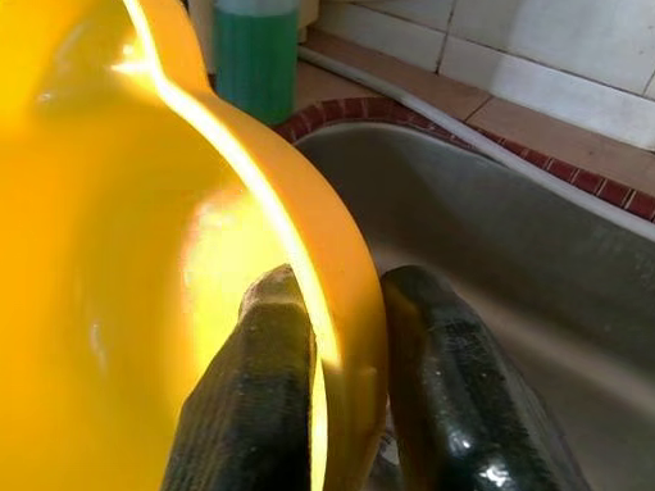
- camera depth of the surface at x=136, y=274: 159 mm
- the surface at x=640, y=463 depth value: 394 mm
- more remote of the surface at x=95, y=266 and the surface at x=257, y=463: the surface at x=95, y=266
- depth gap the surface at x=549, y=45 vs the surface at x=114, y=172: 272 mm
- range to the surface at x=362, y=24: 492 mm
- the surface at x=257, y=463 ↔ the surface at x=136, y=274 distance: 117 mm
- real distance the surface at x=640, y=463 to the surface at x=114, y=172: 427 mm
